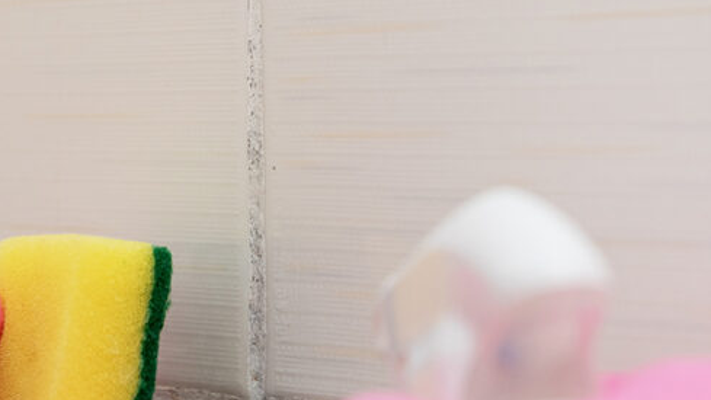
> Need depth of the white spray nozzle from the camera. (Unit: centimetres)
34 centimetres
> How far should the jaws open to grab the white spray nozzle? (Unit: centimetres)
4 centimetres
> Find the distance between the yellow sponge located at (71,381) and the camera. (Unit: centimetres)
45 centimetres
